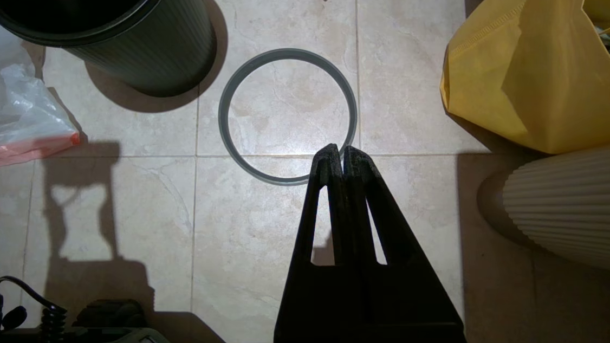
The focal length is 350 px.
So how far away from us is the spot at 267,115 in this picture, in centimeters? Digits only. 65.9
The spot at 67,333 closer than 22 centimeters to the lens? no
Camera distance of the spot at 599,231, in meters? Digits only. 0.374
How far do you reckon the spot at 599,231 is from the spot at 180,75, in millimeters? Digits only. 625
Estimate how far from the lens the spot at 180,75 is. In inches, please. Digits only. 23.4
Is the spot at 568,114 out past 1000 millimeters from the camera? no
